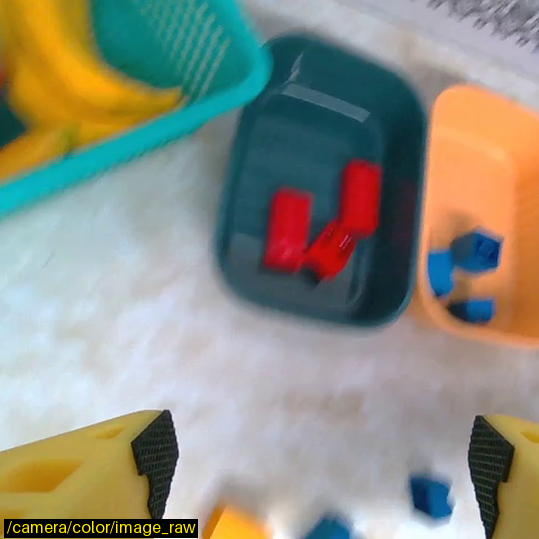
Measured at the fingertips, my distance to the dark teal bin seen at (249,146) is 349 mm.
